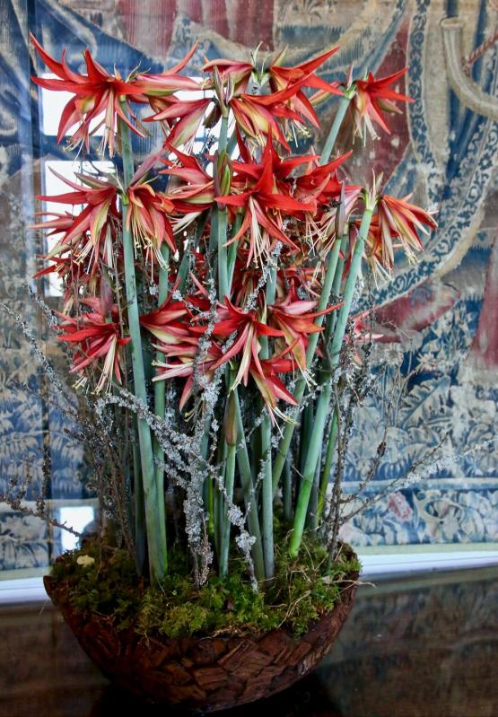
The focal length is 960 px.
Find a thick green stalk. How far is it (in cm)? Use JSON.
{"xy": [141, 389], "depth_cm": 116.8}
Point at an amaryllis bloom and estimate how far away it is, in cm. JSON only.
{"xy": [104, 94], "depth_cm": 107.2}
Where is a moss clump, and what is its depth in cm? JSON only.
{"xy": [208, 601], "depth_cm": 117.9}
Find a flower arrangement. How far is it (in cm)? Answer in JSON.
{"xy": [220, 302], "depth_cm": 111.7}
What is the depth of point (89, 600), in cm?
123.0
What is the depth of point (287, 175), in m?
1.081
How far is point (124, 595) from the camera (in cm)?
123.3
